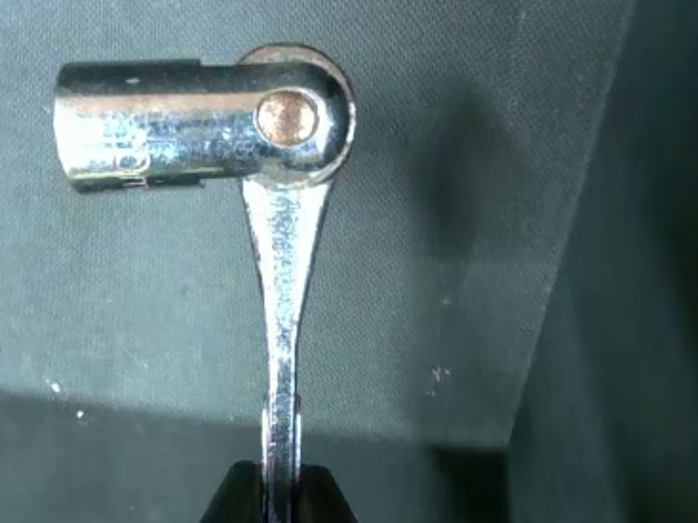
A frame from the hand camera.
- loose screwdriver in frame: no
- nearest pick (the point at (659, 284), the point at (120, 358)): the point at (659, 284)
